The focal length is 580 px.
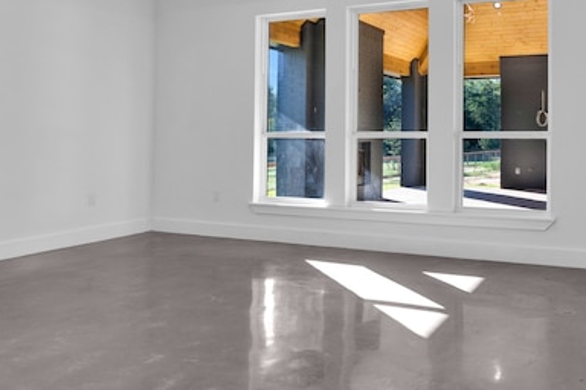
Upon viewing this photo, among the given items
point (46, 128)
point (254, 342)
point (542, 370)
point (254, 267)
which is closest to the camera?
point (542, 370)

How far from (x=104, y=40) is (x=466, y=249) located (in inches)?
171

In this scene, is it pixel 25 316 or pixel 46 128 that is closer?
pixel 25 316

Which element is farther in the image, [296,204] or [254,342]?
[296,204]

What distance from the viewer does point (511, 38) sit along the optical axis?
16.4 feet

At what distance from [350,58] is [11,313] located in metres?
3.71

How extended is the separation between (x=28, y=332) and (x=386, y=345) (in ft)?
6.38

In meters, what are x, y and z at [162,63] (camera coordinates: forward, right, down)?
(6.95, -1.52, -1.56)

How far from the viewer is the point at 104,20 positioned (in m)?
6.35

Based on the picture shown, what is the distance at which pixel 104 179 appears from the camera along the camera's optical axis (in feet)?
21.2

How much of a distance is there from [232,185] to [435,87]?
251 centimetres

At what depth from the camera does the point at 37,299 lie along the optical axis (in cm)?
407

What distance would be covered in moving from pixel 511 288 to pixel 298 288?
1.53 m

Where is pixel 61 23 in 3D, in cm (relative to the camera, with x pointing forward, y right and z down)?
(590, -225, -170)

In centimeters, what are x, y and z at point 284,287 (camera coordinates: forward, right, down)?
(422, -5, 66)

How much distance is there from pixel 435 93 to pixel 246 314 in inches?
113

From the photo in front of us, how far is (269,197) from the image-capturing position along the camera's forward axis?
6.51m

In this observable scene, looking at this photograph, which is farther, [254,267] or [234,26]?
[234,26]

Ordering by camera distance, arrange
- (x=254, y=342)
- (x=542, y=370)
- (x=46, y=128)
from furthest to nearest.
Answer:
1. (x=46, y=128)
2. (x=254, y=342)
3. (x=542, y=370)

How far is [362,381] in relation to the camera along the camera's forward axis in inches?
98.7

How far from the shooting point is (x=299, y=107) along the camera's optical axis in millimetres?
6264

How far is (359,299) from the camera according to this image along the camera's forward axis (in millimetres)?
3844

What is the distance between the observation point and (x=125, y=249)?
5.88m
